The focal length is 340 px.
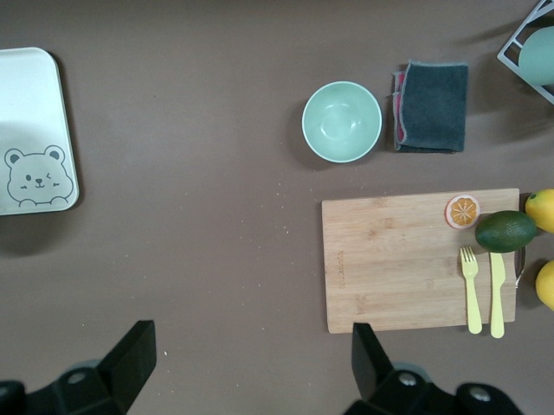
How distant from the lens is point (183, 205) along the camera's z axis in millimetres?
580

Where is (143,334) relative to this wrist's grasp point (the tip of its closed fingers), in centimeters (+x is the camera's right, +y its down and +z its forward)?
(-4.5, -0.9, -2.8)

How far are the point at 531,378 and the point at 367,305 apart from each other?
342mm

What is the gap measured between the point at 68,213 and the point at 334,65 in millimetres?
522

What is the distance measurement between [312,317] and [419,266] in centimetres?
20.8

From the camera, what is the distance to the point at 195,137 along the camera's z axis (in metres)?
0.563

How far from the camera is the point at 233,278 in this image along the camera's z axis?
1.958 ft

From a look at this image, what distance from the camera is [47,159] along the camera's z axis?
568mm

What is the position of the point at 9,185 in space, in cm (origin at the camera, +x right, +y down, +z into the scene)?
(-46.9, -4.1, 57.5)

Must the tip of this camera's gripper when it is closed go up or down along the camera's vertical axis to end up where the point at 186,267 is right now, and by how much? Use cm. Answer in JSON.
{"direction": "down", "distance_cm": 4.5}

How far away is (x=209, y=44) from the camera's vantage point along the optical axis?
1.775 ft

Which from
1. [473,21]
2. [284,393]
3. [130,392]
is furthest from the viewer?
[284,393]

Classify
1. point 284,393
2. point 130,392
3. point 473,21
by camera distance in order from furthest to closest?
point 284,393, point 473,21, point 130,392

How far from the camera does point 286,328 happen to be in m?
0.607

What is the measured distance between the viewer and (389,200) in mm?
556

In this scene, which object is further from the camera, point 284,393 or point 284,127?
point 284,393

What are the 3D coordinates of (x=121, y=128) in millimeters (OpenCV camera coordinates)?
(-266, -136, 563)

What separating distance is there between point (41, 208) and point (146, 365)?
0.570m

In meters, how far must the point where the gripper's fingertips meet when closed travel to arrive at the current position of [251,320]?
0.468

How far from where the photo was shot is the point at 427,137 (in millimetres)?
526

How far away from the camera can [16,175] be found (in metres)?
0.573

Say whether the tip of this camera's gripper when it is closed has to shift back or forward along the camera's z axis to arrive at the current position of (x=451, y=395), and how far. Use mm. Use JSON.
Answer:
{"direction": "back", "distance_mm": 60}

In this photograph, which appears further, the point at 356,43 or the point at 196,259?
the point at 196,259

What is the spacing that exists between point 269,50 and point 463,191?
1.297ft

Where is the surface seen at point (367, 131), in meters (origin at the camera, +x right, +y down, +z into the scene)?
(0.137, -0.120, 0.521)

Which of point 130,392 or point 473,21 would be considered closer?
point 130,392

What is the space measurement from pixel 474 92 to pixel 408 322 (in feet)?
1.325
